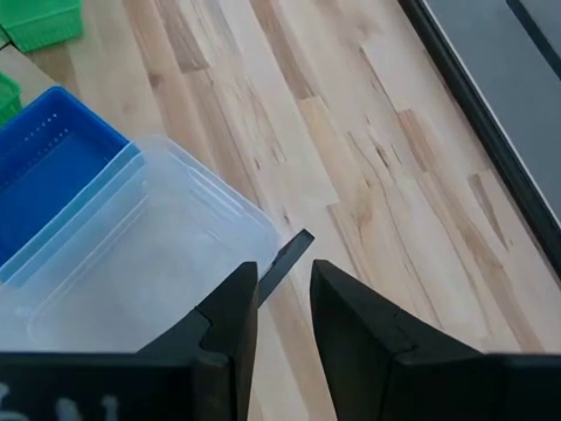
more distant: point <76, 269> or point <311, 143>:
point <311, 143>
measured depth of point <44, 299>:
12.0 in
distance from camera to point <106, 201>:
12.0 in
